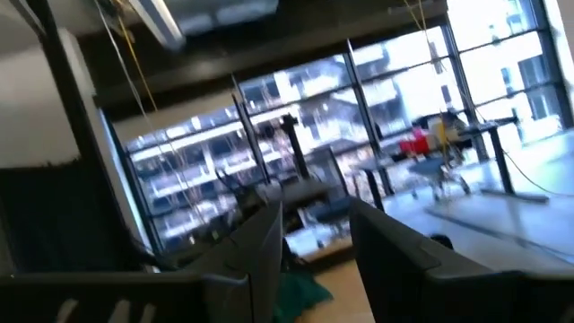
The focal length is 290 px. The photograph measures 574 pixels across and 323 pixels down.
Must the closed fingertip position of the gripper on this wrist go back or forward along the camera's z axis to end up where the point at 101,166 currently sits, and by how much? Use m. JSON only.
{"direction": "forward", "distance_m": 0.619}

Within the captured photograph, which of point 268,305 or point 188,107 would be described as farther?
point 188,107

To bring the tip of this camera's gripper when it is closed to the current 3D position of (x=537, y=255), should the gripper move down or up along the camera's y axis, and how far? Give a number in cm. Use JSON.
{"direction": "down", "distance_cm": 59.9}

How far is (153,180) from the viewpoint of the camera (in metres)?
3.73

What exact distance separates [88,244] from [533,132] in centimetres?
578.7

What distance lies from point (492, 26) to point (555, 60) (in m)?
1.03

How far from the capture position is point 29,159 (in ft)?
10.27

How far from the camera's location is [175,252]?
1255 millimetres

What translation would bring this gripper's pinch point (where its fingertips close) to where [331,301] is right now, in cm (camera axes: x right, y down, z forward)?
(7.9, 30.0, 55.8)

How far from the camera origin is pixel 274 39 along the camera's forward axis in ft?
12.31

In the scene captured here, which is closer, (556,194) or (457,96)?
(556,194)

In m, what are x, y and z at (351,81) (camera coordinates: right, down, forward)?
(0.795, -1.106, 3.957)

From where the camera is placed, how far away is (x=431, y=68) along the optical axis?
4.09m

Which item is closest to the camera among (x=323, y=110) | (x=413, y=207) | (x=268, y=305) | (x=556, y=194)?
(x=268, y=305)

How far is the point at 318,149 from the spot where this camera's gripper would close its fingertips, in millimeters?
3536

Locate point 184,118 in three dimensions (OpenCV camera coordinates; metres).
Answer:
(-1.401, -0.565, 3.755)

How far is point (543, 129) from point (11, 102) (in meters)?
6.85

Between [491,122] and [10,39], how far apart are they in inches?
196.16

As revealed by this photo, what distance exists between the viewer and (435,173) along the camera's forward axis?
11.530 ft

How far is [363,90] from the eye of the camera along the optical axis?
13.122 feet

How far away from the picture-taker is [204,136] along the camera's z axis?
3.78 metres

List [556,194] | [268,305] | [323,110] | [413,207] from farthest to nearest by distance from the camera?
[323,110] → [413,207] → [556,194] → [268,305]

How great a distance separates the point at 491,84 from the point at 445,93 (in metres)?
0.70

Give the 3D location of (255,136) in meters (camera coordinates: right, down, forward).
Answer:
(-0.489, -0.336, 3.809)

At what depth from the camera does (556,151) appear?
3.69m

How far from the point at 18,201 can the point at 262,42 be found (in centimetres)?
306.6

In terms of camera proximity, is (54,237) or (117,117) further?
(117,117)
